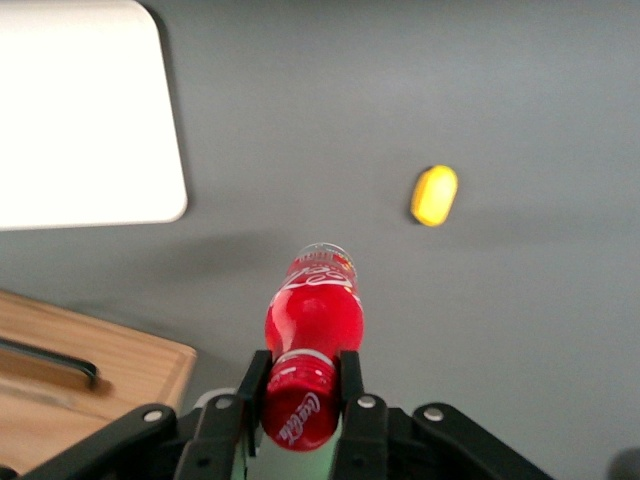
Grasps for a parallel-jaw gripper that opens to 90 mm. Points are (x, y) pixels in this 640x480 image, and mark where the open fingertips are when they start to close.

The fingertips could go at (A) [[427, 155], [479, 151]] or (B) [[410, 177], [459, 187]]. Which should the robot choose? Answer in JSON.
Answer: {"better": "B", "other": "misses"}

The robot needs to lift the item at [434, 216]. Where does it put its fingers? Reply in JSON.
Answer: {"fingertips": [[405, 187], [456, 199]]}

